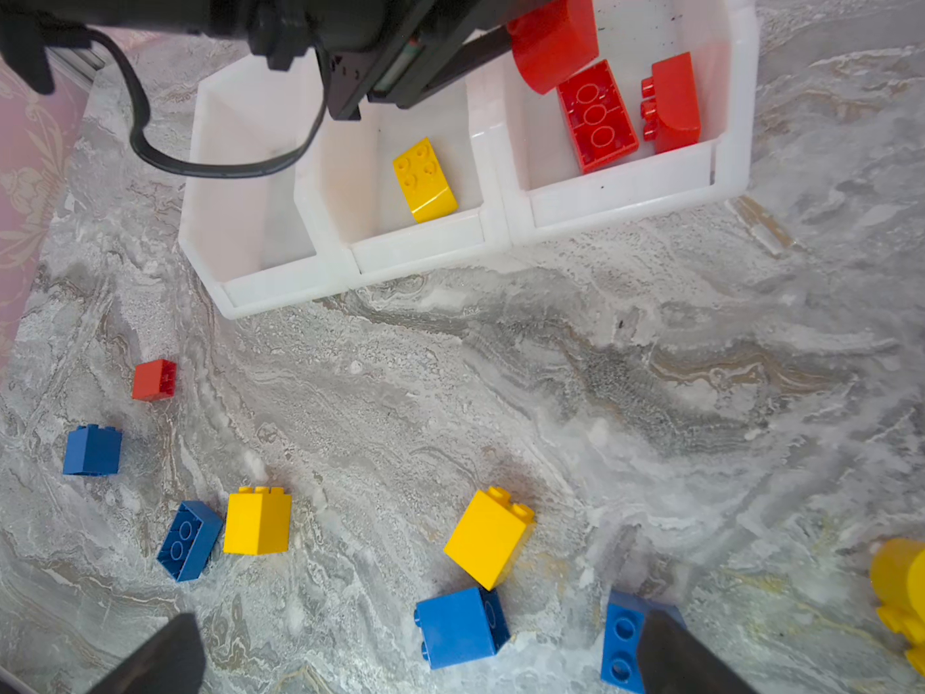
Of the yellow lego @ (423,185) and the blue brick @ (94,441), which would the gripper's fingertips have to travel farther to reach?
the blue brick
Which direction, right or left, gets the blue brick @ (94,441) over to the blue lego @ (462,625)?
right
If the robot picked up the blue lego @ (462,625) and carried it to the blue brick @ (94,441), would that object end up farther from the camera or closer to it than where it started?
farther
